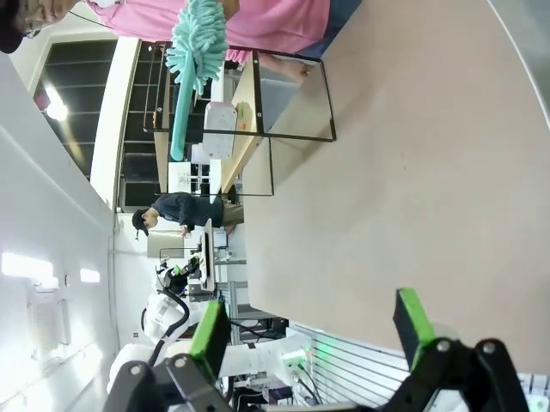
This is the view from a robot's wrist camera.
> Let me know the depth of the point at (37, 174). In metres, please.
2.48 m.
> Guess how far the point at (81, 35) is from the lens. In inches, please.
190 in.
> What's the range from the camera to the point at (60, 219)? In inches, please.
124 in.
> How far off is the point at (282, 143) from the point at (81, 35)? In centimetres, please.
653 cm.
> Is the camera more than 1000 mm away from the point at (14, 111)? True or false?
True.
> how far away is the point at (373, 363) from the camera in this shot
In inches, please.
26 in.
